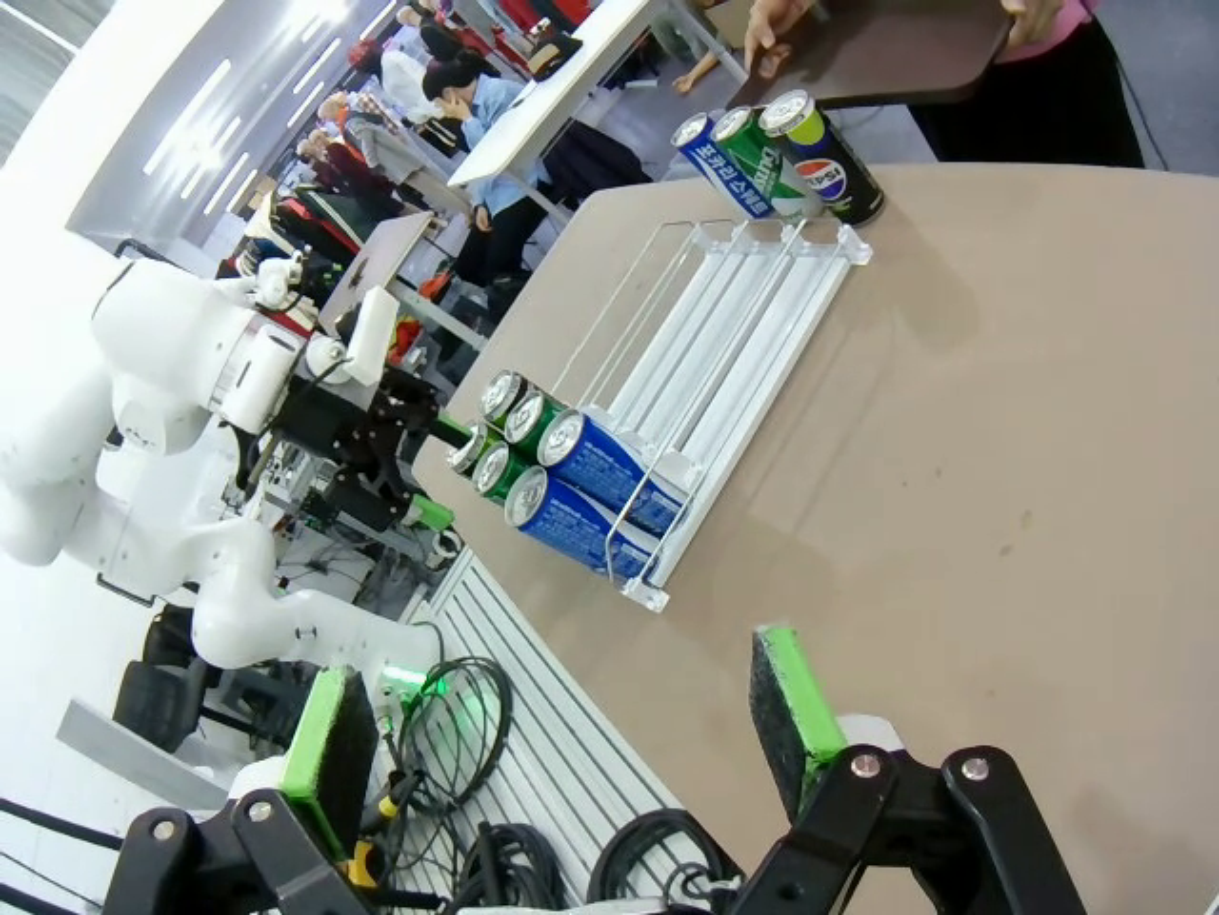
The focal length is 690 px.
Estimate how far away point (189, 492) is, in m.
3.187
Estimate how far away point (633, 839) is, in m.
0.667
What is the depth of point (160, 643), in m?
3.438
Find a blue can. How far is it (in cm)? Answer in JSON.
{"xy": [543, 506], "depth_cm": 52.1}
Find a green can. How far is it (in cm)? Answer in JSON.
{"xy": [501, 466], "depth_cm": 56.8}
